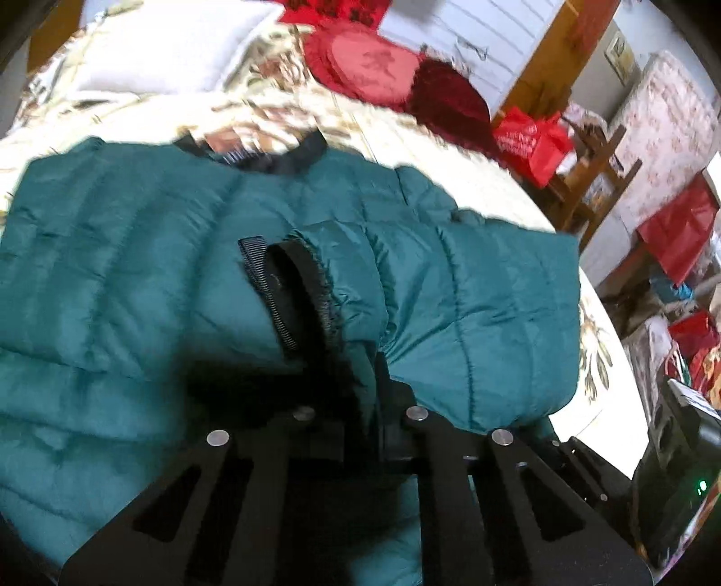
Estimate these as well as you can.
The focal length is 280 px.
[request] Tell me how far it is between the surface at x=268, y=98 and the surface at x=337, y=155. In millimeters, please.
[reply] 362
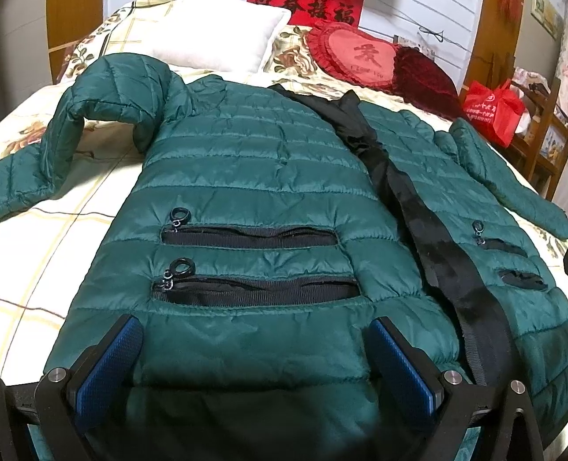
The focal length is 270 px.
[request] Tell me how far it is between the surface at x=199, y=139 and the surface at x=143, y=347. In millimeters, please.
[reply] 201
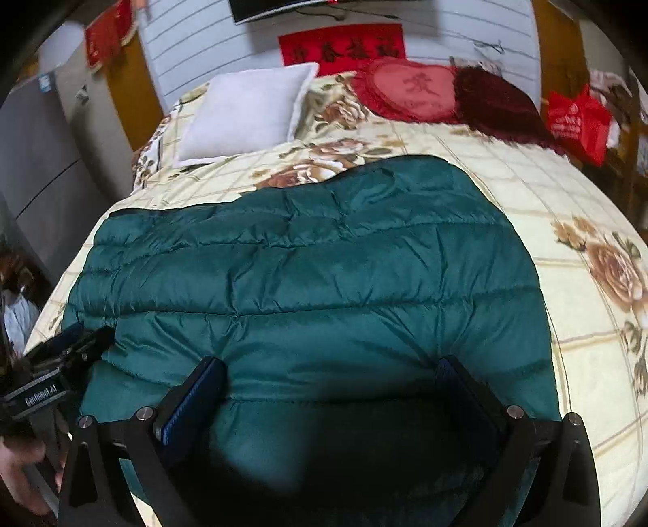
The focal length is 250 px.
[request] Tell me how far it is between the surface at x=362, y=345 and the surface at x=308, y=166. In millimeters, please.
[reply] 397
